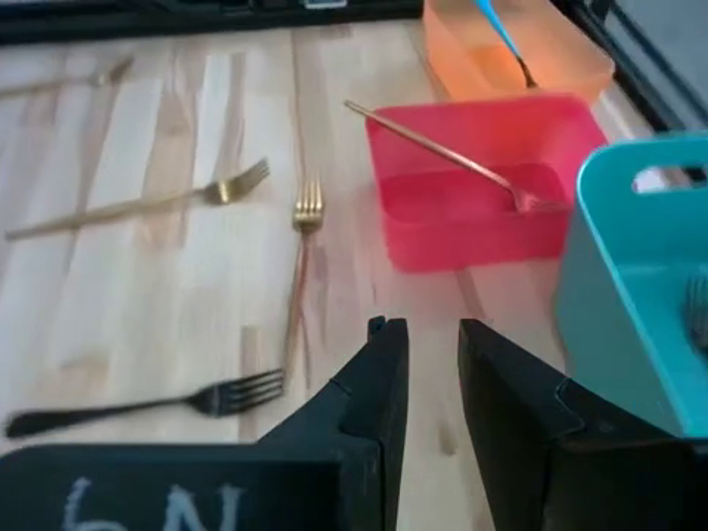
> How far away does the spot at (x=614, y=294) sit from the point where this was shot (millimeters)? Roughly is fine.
220
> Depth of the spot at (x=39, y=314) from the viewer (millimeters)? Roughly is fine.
367
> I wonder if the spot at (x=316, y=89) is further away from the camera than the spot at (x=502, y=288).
yes
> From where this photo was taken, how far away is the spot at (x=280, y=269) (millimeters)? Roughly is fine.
381
